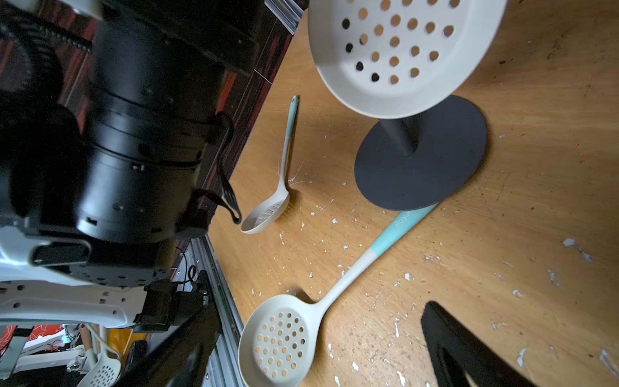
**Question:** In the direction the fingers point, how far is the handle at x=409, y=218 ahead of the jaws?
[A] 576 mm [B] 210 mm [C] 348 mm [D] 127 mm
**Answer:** D

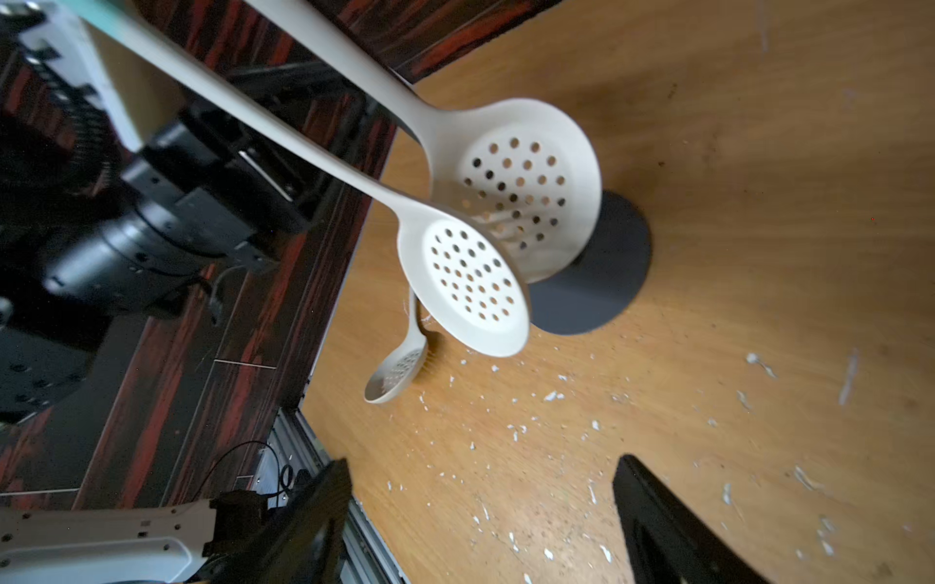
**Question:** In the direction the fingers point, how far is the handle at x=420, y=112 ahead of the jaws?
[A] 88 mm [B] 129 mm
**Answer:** B

